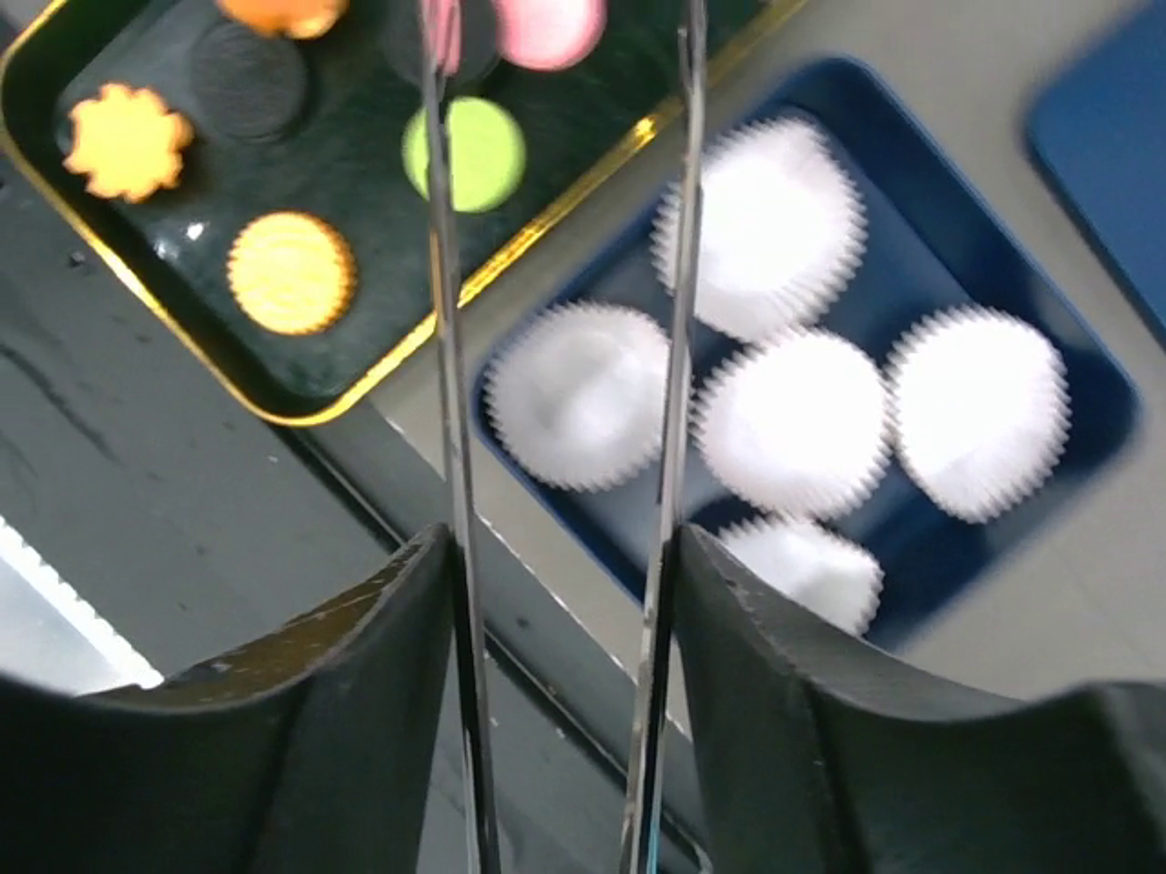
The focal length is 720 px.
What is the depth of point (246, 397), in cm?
28.6
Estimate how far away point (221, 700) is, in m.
0.061
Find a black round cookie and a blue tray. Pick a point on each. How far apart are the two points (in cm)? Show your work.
Black round cookie: pixel (248, 77), depth ~ 27.2 cm
Blue tray: pixel (937, 246), depth ~ 29.2 cm
Gap across the image ~ 28.1 cm
Depth gap = 29.2 - 27.2 = 2.0 cm
Straight-line distance = sqrt(gap across the image**2 + depth gap**2) = sqrt(28.1**2 + 2.0**2) = 28.2 cm
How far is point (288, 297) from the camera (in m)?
0.286
